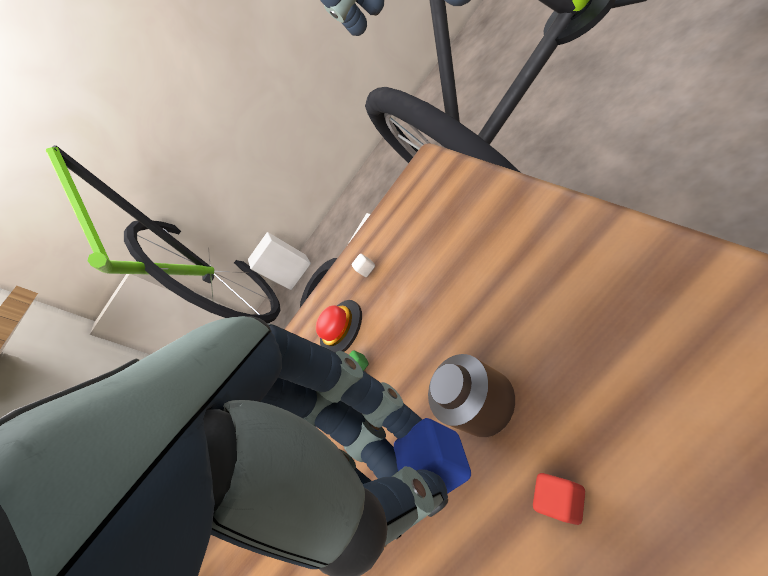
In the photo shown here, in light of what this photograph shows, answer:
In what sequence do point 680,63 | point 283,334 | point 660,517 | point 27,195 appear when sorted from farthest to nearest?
point 27,195 → point 680,63 → point 660,517 → point 283,334

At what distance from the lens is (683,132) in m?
1.149

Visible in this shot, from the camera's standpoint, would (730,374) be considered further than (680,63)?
No

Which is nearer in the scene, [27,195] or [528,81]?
[528,81]

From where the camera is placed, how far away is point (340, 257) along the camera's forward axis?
53.3 centimetres

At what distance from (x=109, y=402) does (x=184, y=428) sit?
0.012m

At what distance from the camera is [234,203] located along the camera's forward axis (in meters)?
2.434

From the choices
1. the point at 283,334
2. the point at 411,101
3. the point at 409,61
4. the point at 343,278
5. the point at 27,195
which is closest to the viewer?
the point at 283,334

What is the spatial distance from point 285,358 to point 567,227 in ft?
0.831

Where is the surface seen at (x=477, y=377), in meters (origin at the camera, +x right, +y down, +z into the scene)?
(0.060, 0.057, 0.254)

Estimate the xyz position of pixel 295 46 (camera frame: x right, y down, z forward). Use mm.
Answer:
(-485, -1325, 2187)

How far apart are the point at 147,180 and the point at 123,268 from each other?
2.488 ft

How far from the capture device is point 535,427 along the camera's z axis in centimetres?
25.1

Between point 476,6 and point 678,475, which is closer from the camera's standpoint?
point 678,475

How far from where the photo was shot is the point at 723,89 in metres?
1.122

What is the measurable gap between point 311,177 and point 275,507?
2619mm

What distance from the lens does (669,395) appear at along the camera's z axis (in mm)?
209

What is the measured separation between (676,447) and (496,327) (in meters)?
0.132

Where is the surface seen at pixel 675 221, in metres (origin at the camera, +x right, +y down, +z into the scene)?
(0.771, -0.176, 1.054)

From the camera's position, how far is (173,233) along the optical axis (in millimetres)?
2377

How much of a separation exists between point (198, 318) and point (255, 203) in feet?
2.659

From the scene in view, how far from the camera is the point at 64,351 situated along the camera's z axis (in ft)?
6.856

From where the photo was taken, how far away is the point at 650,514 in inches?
7.60
